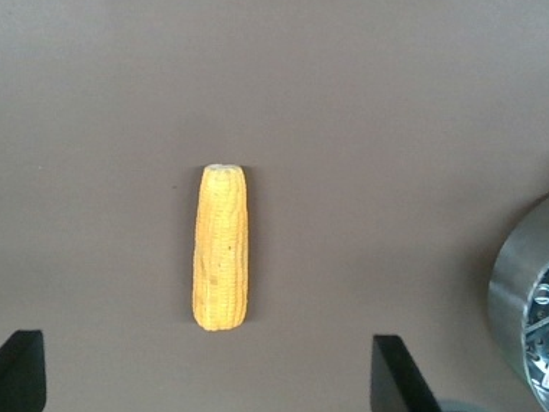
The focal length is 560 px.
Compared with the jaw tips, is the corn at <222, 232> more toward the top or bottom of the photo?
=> The corn at <222, 232> is nearer the top of the photo than the jaw tips.
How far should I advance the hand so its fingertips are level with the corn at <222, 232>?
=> The gripper's remaining advance to be level with the corn at <222, 232> is 0.337 meters.
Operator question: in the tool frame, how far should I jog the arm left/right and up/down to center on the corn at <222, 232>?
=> Aligning the claw with the corn at <222, 232> in the end effector's frame takes 0.011 meters left and 0.059 meters down.
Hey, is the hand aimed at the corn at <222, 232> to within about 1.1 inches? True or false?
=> false
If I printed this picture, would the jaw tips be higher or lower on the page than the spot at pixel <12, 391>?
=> In the picture, the jaw tips appear higher than the spot at pixel <12, 391>.
